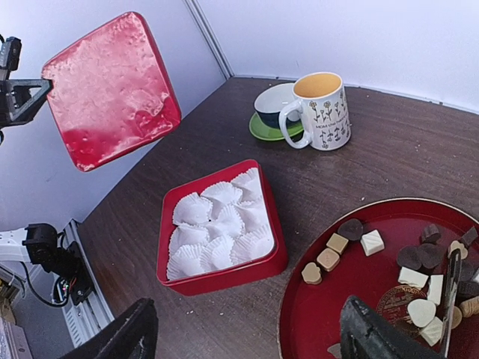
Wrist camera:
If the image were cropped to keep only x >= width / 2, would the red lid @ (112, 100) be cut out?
Yes.

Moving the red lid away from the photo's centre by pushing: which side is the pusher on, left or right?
Right.

